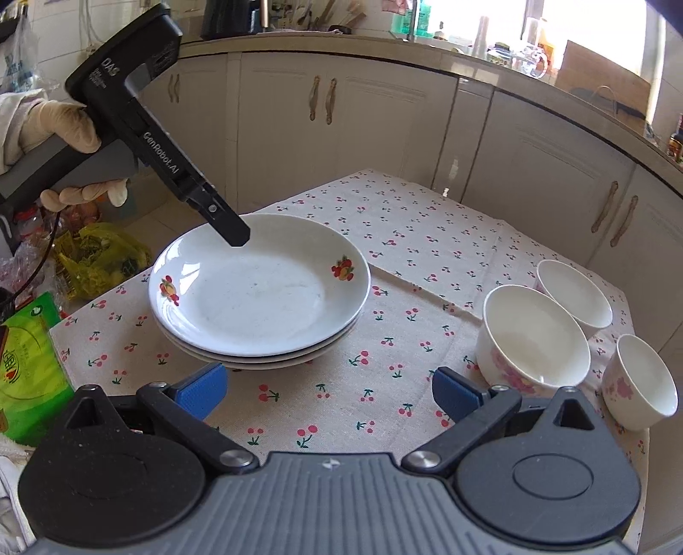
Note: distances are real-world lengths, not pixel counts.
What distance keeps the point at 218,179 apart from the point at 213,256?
44.13 inches

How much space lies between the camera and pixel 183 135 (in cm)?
124.6

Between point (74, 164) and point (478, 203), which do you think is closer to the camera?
point (74, 164)

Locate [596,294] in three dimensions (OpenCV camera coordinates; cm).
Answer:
(31.5, 0.2, 28.0)

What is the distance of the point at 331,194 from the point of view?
48.1cm

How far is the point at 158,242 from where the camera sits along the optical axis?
1.282m

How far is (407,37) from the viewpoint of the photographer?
2.783 feet

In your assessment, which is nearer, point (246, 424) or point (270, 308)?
point (246, 424)

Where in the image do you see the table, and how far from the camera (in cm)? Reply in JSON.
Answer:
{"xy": [427, 239], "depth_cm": 41.0}

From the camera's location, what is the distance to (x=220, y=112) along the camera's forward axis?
3.447 feet

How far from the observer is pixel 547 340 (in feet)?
0.794

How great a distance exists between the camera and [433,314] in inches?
11.74

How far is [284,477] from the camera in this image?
0.052 meters

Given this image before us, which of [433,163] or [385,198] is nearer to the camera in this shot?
[385,198]

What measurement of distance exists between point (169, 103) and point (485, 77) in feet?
4.505

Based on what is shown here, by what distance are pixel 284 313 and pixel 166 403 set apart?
0.189 metres

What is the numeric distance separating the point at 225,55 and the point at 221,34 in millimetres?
120

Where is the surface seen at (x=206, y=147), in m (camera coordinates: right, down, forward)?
(-0.537, -0.626, 1.200)
